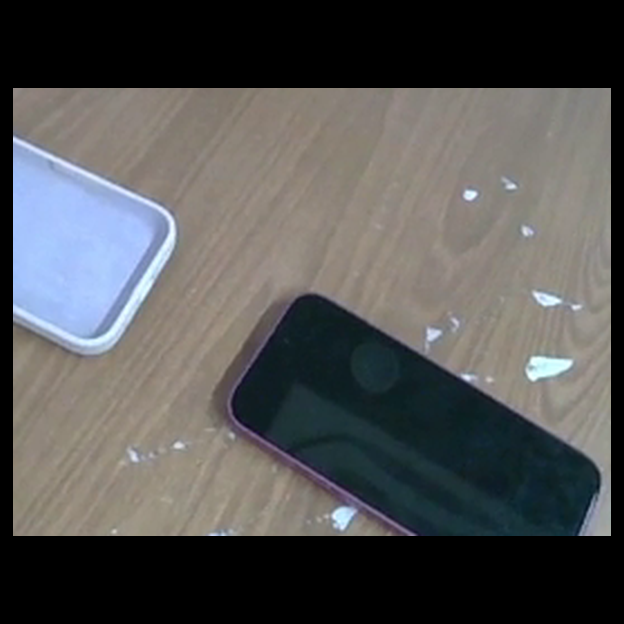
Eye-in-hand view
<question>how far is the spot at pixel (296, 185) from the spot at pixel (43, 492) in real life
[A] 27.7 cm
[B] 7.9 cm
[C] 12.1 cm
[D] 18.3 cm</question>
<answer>D</answer>
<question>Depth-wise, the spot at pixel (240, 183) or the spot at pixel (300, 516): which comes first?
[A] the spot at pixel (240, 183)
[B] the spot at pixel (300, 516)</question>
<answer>B</answer>
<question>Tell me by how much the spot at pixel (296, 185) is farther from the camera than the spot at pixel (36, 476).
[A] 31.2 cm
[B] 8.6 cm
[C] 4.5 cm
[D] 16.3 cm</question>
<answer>B</answer>
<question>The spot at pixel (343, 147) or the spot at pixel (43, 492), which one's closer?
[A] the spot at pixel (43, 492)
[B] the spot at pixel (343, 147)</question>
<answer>A</answer>
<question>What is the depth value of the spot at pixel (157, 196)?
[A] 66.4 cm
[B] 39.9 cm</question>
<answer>B</answer>
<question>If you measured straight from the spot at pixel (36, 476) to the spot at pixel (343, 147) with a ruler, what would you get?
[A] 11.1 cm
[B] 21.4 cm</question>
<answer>B</answer>
